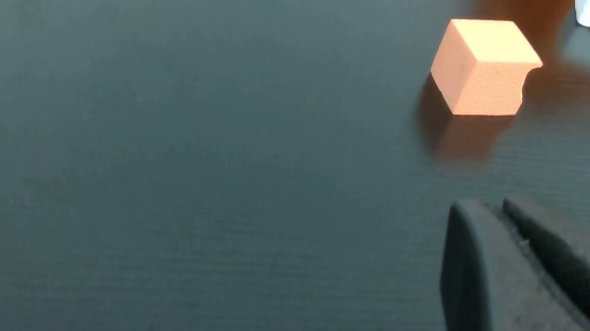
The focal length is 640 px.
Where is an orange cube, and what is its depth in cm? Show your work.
Location: (485, 59)
Edge pixels: (432, 66), (532, 69)
Apparent size = sqrt((532 - 432)**2 + (69 - 66)**2) = 100 px
True size ~ 5.2 cm
Depth = focal length * true size / apparent size = 640 * 5.2 / 100 = 33.3 cm
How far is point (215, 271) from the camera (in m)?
0.249
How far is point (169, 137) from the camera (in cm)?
30.1
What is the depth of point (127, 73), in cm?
33.2
